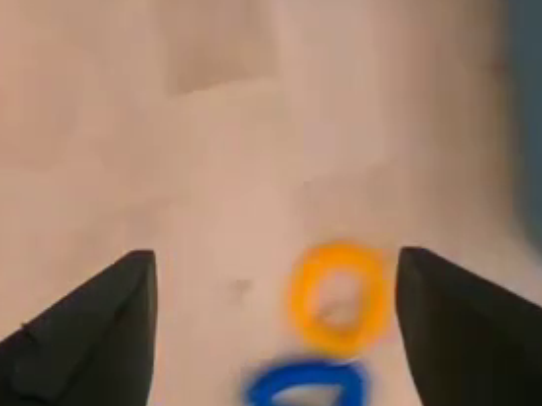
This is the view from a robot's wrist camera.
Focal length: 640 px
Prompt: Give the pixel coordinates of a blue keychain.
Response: (306, 397)

